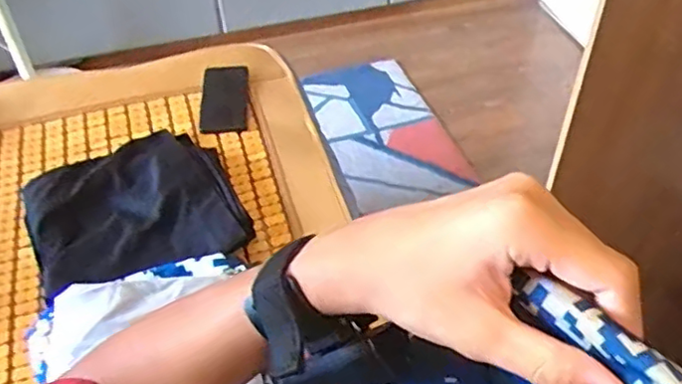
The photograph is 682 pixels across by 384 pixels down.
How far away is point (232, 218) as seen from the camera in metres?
0.862

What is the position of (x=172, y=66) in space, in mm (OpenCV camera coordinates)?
(-302, -226, 1133)

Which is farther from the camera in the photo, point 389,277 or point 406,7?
point 406,7

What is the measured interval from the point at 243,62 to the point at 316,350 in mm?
844

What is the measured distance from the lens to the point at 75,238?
2.790 ft

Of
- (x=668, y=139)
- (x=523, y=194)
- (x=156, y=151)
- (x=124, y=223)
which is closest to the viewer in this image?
(x=523, y=194)

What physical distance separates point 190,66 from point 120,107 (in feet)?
0.499

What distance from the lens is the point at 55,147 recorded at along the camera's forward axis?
1023mm

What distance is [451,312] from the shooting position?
282 millimetres

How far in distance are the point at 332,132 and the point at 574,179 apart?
121.9 cm

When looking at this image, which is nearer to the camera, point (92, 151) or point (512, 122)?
point (92, 151)

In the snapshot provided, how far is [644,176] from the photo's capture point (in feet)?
2.354

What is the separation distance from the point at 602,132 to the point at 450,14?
5.882ft

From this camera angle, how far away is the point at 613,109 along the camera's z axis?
0.640m

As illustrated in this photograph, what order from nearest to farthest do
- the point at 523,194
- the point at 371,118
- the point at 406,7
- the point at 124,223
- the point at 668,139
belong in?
the point at 523,194, the point at 668,139, the point at 124,223, the point at 371,118, the point at 406,7

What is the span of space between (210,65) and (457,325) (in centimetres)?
93.0

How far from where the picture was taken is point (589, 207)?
0.729m

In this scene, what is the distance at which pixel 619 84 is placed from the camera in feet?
2.025

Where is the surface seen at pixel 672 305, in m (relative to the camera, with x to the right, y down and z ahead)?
(0.508, 0.174, 0.968)

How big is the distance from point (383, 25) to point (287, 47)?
359mm

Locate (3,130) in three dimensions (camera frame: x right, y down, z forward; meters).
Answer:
(-0.547, -0.099, 1.024)

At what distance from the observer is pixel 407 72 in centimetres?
211.9

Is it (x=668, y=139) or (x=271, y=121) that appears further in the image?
(x=271, y=121)
